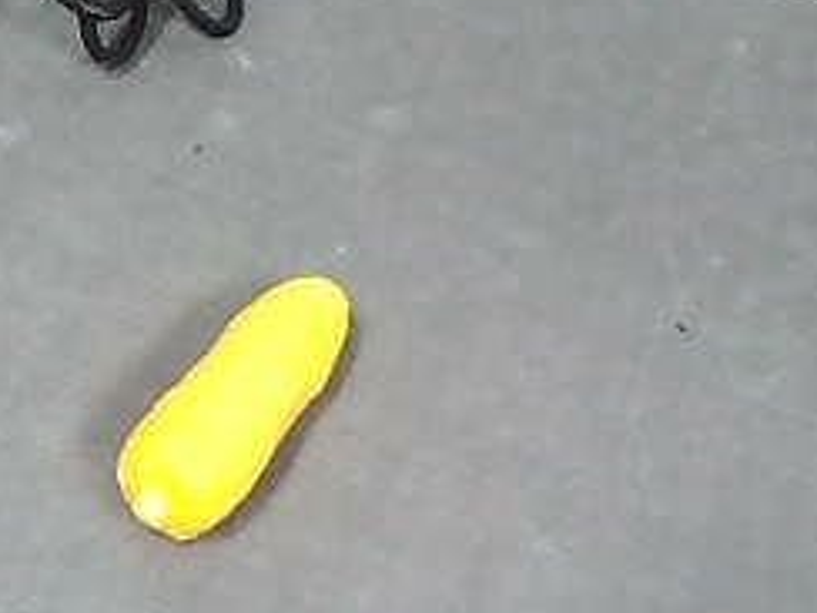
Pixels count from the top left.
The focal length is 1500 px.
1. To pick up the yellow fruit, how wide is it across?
Around 4.2 cm, I'd say.
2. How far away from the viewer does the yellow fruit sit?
Close to 52.1 cm.
